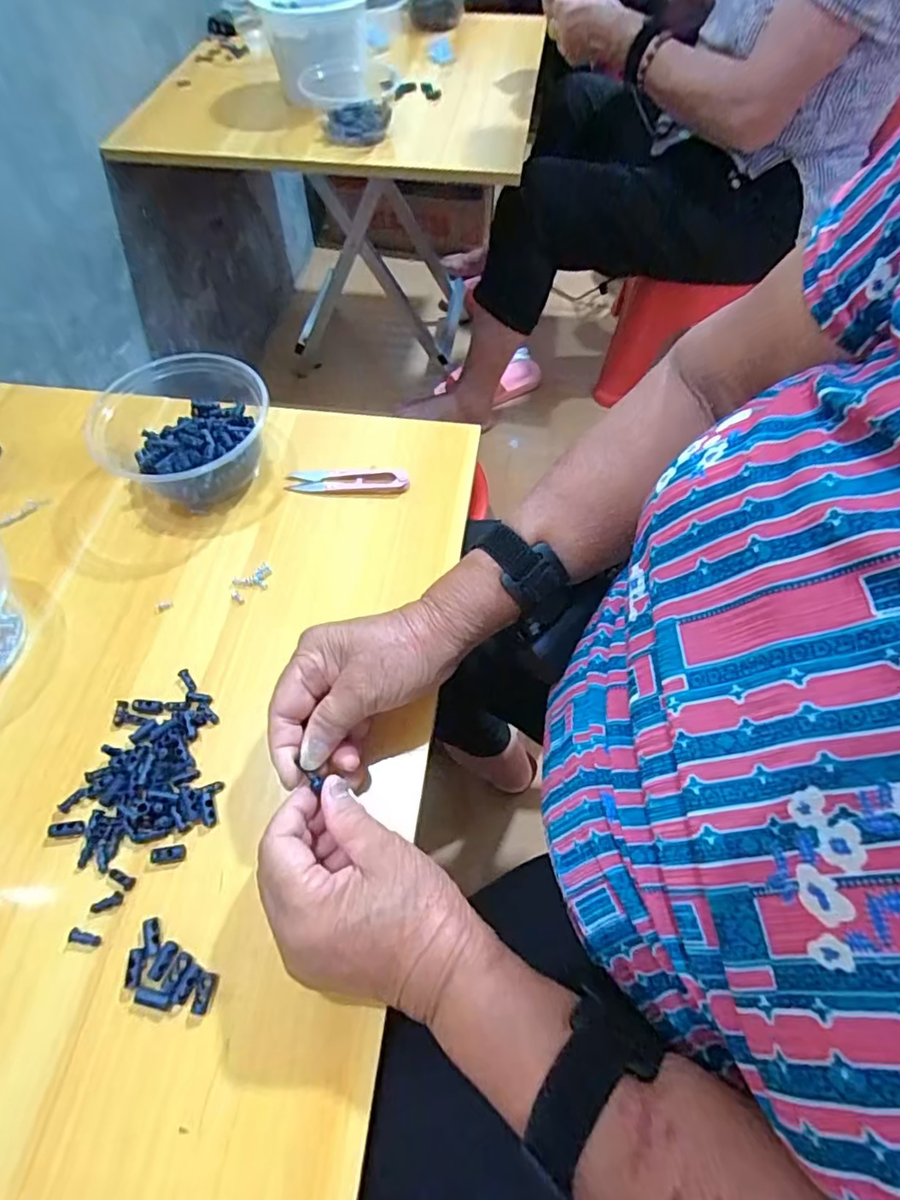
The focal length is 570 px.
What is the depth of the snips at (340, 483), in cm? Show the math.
Edge pixels: (286, 481), (409, 481)
Physical size ≈ 10.3 cm
Apparent size = 409 - 286 = 123 px
Distance from the camera = focal length · physical size / apparent size = 570 · 10.3 / 123 = 47.7 cm
